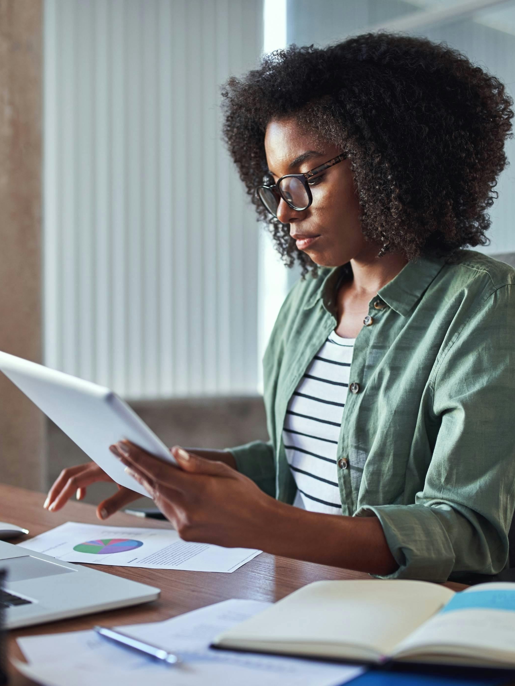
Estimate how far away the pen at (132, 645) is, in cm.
72.2
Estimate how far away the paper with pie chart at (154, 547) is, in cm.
113.3
